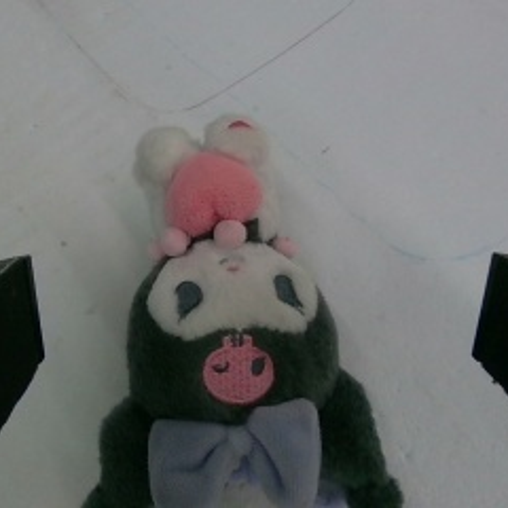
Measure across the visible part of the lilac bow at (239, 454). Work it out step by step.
True span ≈ 4.5 cm
Edges: (149, 454), (320, 454)
Span in pixels = 320 − 149 = 171 px
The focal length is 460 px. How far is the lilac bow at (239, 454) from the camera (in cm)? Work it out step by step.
Distance from the camera = focal length × true span / span in pixels = 460 × 4.5 / 171 = 12.1 cm
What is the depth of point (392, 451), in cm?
15.8
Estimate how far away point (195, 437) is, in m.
0.121
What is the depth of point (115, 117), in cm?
21.7
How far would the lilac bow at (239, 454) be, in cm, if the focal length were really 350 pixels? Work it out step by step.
Distance from the camera = focal length × true span / span in pixels = 350 × 4.5 / 171 = 9.2 cm
